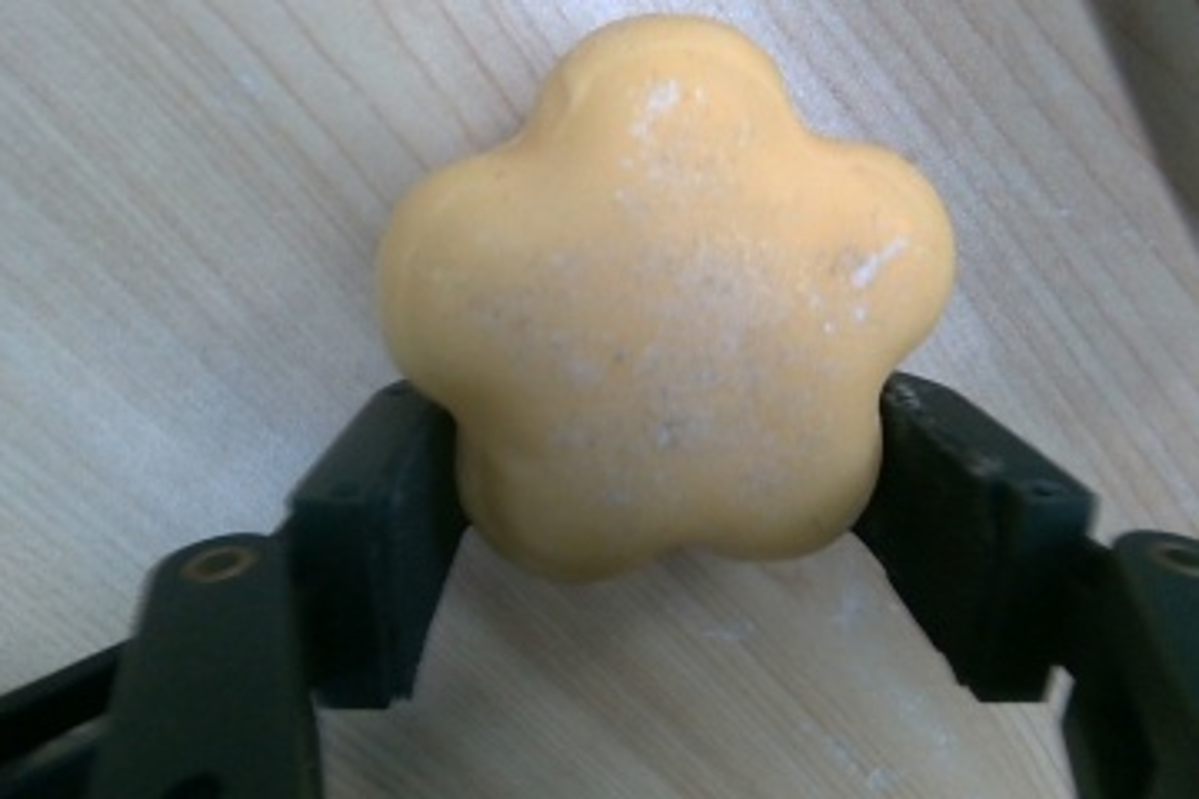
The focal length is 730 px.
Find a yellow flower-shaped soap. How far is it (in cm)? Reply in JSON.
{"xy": [664, 291], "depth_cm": 7.0}
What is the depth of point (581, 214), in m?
0.069
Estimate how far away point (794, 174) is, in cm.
7.0
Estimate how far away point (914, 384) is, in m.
0.090
